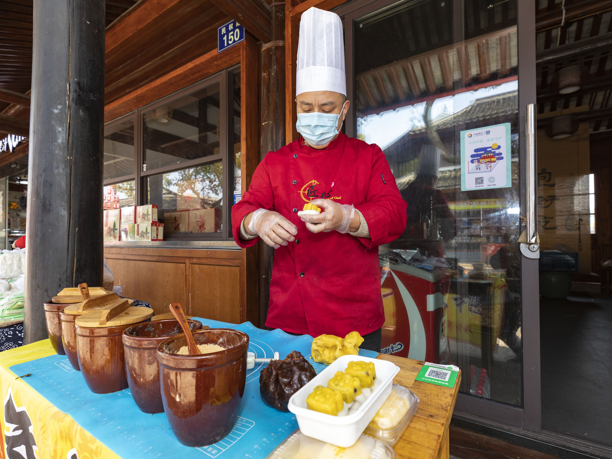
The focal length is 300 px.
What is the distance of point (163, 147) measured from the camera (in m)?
4.39

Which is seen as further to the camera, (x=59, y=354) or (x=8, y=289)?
(x=8, y=289)

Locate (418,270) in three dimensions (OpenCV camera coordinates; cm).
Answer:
(85, 31, 228)

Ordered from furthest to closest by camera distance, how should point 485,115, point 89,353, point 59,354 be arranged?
point 485,115, point 59,354, point 89,353

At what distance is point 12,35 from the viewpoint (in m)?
3.72

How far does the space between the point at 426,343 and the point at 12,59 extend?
6244mm

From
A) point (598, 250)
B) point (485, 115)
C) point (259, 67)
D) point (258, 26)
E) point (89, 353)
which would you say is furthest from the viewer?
point (598, 250)

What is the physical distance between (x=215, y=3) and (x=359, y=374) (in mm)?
2774

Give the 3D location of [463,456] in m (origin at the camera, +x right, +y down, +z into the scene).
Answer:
(0.96, 1.38, 1.83)

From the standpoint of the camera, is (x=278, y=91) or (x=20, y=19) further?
(x=20, y=19)

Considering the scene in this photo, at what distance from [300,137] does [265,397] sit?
1.41 m

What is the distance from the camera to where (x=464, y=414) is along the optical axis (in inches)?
81.6

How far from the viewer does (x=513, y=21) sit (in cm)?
195

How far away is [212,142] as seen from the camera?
3761mm

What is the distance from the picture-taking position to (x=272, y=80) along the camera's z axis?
2.65 metres

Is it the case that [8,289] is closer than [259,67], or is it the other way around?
[8,289]

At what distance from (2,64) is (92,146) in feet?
15.8

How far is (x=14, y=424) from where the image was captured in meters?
0.86

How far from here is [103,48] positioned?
59.5 inches

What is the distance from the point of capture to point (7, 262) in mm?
1853

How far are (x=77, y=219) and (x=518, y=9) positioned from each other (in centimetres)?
278

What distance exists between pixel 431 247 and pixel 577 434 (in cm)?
142

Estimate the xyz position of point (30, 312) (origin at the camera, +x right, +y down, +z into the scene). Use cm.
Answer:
(-118, 36, 131)
